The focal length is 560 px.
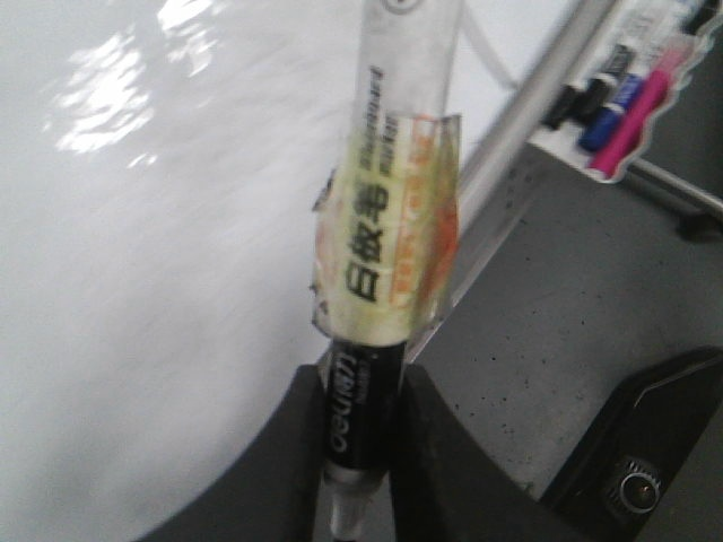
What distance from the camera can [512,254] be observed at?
1.089 m

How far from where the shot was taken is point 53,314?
0.170 metres

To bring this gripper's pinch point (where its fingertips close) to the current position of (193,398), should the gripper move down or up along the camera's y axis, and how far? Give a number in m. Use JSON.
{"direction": "down", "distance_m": 0.021}

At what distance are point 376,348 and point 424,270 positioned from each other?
16 millimetres

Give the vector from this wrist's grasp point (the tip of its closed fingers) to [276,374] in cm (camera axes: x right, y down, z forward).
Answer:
(-3.3, 1.6, 9.9)

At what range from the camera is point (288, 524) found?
0.064m

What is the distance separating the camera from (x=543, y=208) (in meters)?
1.106

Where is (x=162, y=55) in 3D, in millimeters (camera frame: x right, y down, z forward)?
(-61, -58, 170)

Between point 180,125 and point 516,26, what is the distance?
0.143 meters

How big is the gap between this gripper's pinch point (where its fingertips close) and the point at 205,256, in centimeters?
9.6

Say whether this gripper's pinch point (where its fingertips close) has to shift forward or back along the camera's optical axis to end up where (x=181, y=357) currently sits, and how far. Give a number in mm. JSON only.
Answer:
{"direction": "forward", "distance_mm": 78}

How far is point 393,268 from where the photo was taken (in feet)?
0.304

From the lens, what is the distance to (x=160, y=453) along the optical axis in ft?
0.653

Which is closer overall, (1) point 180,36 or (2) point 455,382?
(1) point 180,36

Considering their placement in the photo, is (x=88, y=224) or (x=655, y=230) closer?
(x=88, y=224)

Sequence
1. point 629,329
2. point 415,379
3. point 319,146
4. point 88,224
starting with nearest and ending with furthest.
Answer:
point 415,379 → point 88,224 → point 319,146 → point 629,329

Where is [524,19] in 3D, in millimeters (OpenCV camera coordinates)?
(67, -95, 233)

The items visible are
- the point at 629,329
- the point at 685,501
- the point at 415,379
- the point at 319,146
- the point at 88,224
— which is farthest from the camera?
the point at 629,329

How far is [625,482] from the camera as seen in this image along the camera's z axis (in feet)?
2.522

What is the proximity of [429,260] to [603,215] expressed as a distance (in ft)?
3.575

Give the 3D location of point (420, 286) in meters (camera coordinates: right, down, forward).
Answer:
(0.010, 0.007, 0.097)

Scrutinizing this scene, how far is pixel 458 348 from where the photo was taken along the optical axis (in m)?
1.053

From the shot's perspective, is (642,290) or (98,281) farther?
(642,290)

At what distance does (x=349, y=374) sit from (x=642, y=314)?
3.478ft

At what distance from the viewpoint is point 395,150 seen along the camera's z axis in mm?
87

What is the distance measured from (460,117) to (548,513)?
17.2 centimetres

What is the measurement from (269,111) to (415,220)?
0.115m
